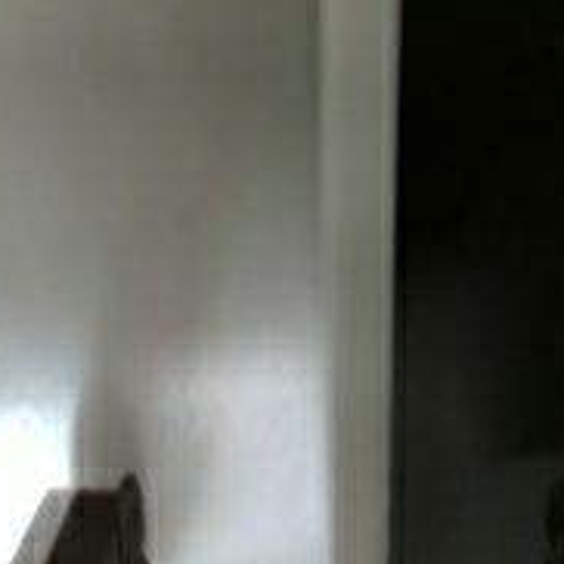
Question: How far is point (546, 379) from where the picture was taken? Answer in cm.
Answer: 8.8 cm

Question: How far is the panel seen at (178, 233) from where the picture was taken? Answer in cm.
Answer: 7.9 cm

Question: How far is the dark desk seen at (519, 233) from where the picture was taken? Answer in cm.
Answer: 8.2 cm

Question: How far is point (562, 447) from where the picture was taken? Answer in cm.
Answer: 9.1 cm

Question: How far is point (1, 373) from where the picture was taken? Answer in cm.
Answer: 8.4 cm

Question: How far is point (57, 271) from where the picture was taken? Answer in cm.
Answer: 8.0 cm

